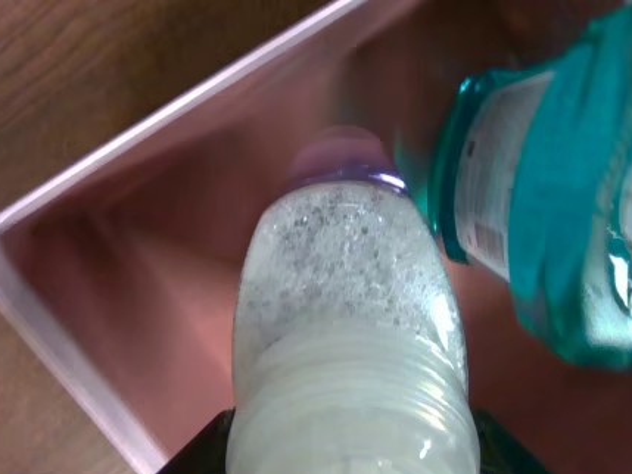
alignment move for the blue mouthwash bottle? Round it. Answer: 4 centimetres right, 5 centimetres up
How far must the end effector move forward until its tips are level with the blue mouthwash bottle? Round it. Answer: approximately 3 centimetres
